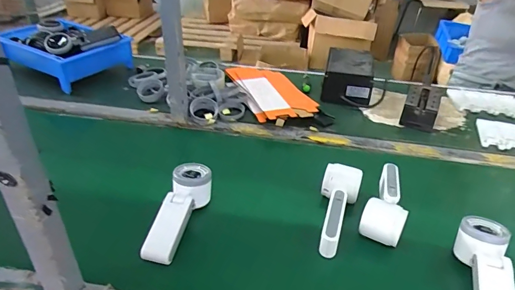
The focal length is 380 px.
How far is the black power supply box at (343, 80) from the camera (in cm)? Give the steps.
Edges: (347, 48), (347, 105)
True size ≈ 13.6 cm
Apparent size = 105 - 48 = 57 px
Depth = focal length × true size / apparent size = 380 × 13.6 / 57 = 90.7 cm
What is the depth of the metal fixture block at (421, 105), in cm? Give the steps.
Edges: (428, 86), (415, 128)
True size ≈ 9.4 cm
Apparent size = √((428 - 415)² + (128 - 86)²) = 44 px
Depth = focal length × true size / apparent size = 380 × 9.4 / 44 = 81.2 cm
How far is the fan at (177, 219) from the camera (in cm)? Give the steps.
Edges: (201, 164), (159, 263)
True size ≈ 16.1 cm
Apparent size = √((201 - 159)² + (263 - 164)²) = 108 px
Depth = focal length × true size / apparent size = 380 × 16.1 / 108 = 56.6 cm
